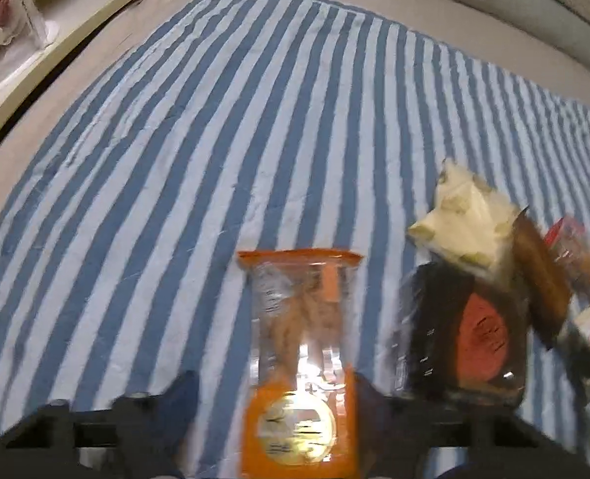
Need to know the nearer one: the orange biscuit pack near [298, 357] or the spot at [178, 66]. orange biscuit pack near [298, 357]
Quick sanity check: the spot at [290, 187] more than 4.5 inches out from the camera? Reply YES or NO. YES
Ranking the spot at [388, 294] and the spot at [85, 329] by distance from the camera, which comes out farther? spot at [388, 294]
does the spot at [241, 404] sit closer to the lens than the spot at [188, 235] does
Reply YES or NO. YES
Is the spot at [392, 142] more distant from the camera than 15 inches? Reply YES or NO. NO
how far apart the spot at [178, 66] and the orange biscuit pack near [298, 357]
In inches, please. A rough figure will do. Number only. 10
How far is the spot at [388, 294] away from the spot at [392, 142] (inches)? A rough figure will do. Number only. 5
